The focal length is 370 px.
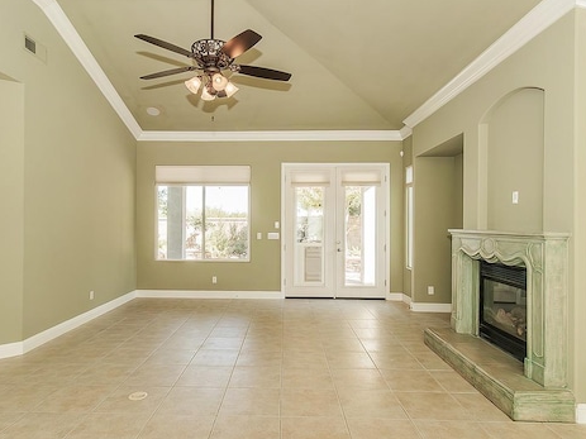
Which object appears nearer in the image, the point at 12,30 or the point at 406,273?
the point at 12,30

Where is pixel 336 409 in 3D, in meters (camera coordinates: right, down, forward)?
(0.32, 1.43, 2.76)

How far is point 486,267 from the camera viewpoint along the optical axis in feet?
12.6

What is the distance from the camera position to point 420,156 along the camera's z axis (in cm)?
598

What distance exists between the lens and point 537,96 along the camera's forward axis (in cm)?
328

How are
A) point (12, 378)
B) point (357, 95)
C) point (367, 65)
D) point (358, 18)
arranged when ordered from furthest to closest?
point (357, 95) → point (367, 65) → point (358, 18) → point (12, 378)

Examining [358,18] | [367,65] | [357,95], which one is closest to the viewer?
[358,18]

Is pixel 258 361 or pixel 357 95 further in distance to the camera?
pixel 357 95

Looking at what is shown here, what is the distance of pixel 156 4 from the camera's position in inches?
173

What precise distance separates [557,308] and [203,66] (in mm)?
3303

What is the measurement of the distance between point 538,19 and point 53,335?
577 centimetres

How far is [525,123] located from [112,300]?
19.5 ft

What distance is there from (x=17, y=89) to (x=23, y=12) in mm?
829

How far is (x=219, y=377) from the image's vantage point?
10.8 ft

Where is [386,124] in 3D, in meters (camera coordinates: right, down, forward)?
(1.63, -1.65, 6.62)

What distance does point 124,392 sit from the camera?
9.67 feet

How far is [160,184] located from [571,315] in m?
6.27

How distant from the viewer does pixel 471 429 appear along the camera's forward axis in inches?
99.4

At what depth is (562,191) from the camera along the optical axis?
279 cm

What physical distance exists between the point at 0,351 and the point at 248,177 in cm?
443

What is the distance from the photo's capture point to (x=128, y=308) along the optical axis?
19.6 ft

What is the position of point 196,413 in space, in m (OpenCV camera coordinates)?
(-0.71, 1.42, 2.65)

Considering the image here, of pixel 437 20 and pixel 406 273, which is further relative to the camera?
pixel 406 273
